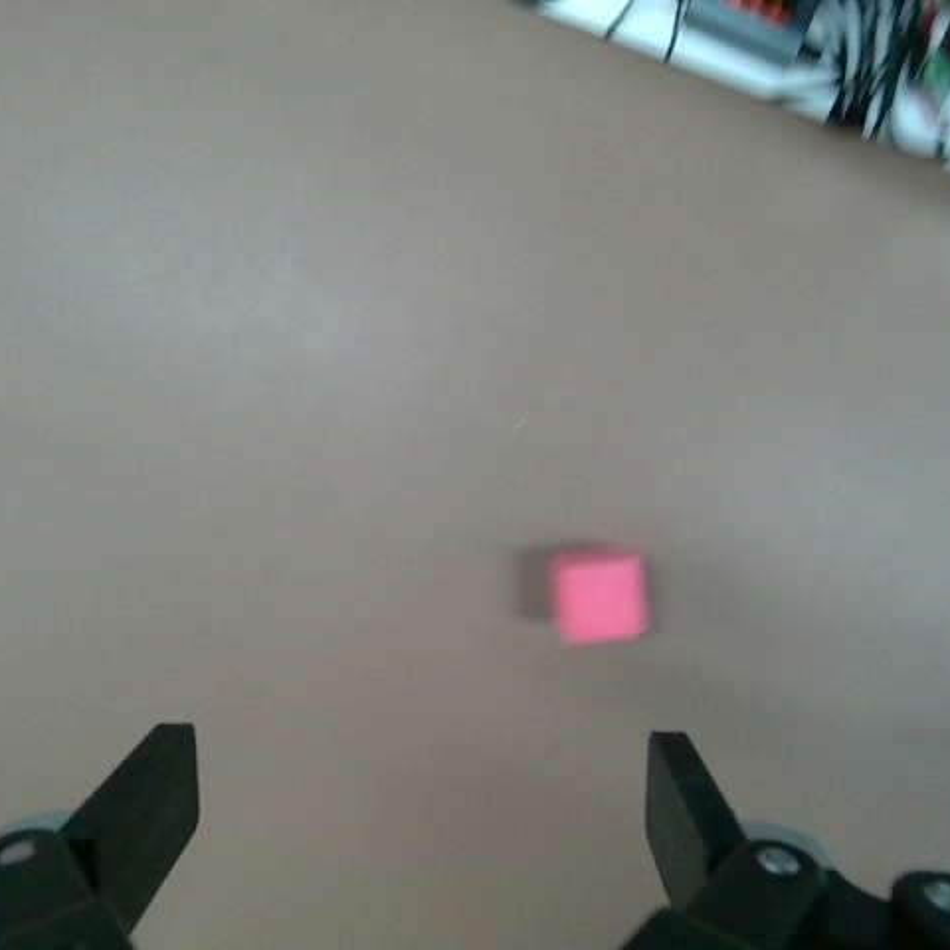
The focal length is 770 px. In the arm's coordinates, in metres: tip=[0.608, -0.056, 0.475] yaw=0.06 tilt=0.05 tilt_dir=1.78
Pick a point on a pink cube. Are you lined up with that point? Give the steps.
Pink cube: at (598, 582)
Going straight down, the gripper lands at: (464, 534)
Offset right in the picture ≈ 0.103 m
Offset up in the picture ≈ -0.034 m
Picture right, in the arm's axes = (cos(yaw), sin(yaw)) = (cos(0.06), sin(0.06)) = (0.998, 0.060)
Picture up, in the arm's axes = (-sin(yaw), cos(yaw)) = (-0.060, 0.998)
Move = offset right × picture right + offset up × picture up = 0.103 × (0.998, 0.060) + (-0.034) × (-0.060, 0.998) = (0.105, -0.028) m
Goal = tip + move = (0.608, -0.056) + (0.105, -0.028) = (0.713, -0.084) m
Distance to move = √(0.105² + (-0.028)²) = 0.109 m
Lined up (within 0.02 m)? 0.109 ≥ 0.02, so no
